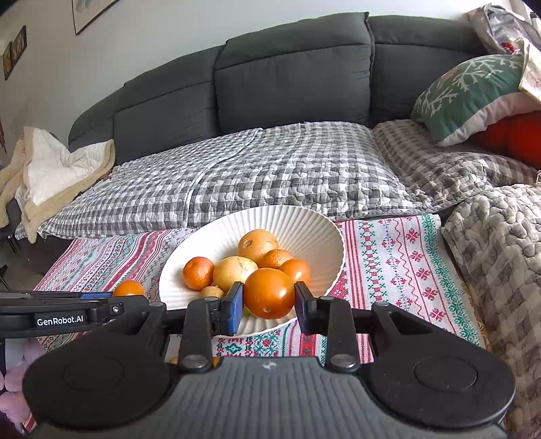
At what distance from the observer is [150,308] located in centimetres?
8.6

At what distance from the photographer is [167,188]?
1.525ft

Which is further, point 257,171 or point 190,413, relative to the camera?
point 257,171

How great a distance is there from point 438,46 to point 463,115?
533 millimetres

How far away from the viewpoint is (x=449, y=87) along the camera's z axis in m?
0.31

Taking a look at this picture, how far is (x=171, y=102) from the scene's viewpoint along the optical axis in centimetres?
89.9

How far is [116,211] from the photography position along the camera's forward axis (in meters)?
0.49

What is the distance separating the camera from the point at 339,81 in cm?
66.6

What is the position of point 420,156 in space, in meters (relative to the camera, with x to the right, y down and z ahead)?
(0.275, -0.133, 0.383)

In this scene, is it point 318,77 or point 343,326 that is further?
point 318,77

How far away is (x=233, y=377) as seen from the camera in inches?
2.01

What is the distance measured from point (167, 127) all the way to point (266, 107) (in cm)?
43.1

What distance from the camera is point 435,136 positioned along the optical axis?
0.34 metres

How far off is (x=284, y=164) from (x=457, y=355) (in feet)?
1.34

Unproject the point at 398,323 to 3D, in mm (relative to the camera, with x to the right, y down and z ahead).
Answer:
(46, 33, 77)

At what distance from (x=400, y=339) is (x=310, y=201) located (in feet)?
1.00

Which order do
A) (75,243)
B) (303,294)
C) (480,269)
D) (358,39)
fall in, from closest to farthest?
1. (303,294)
2. (480,269)
3. (75,243)
4. (358,39)
